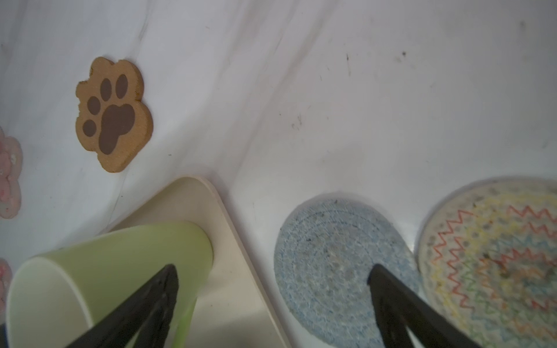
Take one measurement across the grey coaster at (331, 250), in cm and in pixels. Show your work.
Real span: about 10.6 cm
Opposite edges: (300, 324), (387, 220)
Span in pixels = sqrt((387 - 300)^2 + (324 - 220)^2) = 136 px
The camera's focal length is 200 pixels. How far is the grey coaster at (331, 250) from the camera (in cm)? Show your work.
Distance = focal length * real span / span in pixels = 200 * 10.6 / 136 = 15.6 cm
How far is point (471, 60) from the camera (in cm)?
12.6
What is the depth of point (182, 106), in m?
0.201
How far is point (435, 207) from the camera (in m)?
0.134
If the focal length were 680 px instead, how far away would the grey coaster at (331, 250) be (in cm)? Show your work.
Distance = focal length * real span / span in pixels = 680 * 10.6 / 136 = 53.0 cm
